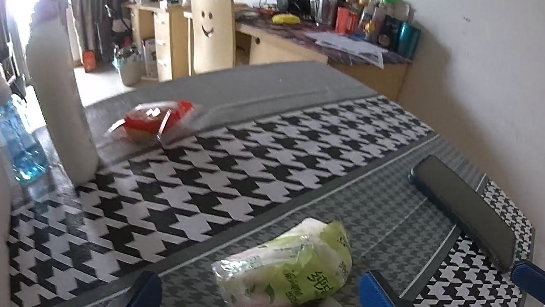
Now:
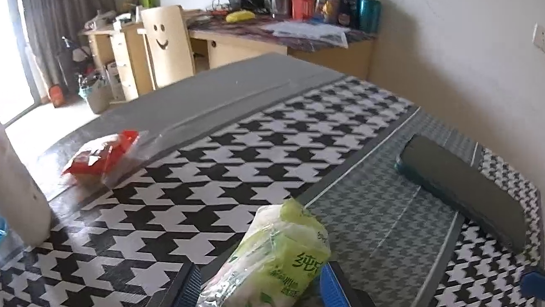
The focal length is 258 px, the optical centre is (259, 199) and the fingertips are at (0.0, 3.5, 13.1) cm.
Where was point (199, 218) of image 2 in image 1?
[242, 185]
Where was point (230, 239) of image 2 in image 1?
[267, 205]
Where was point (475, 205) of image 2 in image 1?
[473, 223]
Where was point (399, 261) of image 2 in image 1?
[401, 250]
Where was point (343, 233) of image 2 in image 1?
[359, 218]
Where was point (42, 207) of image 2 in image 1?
[93, 151]
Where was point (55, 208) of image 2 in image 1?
[101, 155]
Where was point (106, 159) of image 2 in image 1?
[163, 120]
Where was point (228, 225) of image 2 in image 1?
[266, 195]
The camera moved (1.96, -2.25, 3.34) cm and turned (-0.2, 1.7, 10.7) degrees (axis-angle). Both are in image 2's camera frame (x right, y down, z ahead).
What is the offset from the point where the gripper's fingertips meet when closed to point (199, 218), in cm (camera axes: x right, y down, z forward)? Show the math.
Same point in image 1: (242, 185)
Lens distortion: small
With the camera's turn undone = (242, 185) rotated by (0.2, -1.7, -10.7) degrees = (232, 188)
Disparity in x = 232 − 199 = 33 px
Pixels from centre = 232 − 259 = -27 px
Depth = (focal length × move right − pixels from centre × move ahead) ÷ disparity = (258 × 1.96 − (-27) × 3.34) ÷ 33 = (505.68 − (-90.18)) ÷ 33 = 595.86 ÷ 33 = 18.1 cm
Right of the camera = (x − centre x) × depth ÷ focal length = (199 − 259) × 18.1 ÷ 258 = -4.2 cm
Down from the camera = (y − centre y) × depth ÷ focal length = (218 − 199) × 18.1 ÷ 258 = 1.3 cm
Offset = (right, down, depth) − fingertips = (-4.2, 1.3, 18.1) − (0.0, 3.5, 13.1) = (-4.2, -2.2, 5.0) cm
Would closing now pinch that exact spot? no
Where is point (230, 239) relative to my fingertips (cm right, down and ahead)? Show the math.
Same point in image 1: (267, 205)
Lens distortion: small
With the camera's turn undone = (267, 205) rotated by (0.2, -1.7, -10.7) degrees = (260, 203)
Disparity in y = 203 − 239 = -36 px
Pixels from centre = 203 − 199 = 4 px
Depth = (focal length × move down − pixels from centre × move ahead) ÷ disparity = (258 × (-2.25) − 4 × 3.34) ÷ (-36) = (-580.5 − 13.36) ÷ (-36) = -593.86 ÷ (-36) = 16.5 cm
Right of the camera = (x − centre x) × depth ÷ focal length = (230 − 259) × 16.5 ÷ 258 = -1.9 cm
Down from the camera = (y − centre y) × depth ÷ focal length = (239 − 199) × 16.5 ÷ 258 = 2.6 cm
Offset = (right, down, depth) − fingertips = (-1.9, 2.6, 16.5) − (0.0, 3.5, 13.1) = (-1.9, -0.9, 3.4) cm
Would closing now pinch that exact spot? no
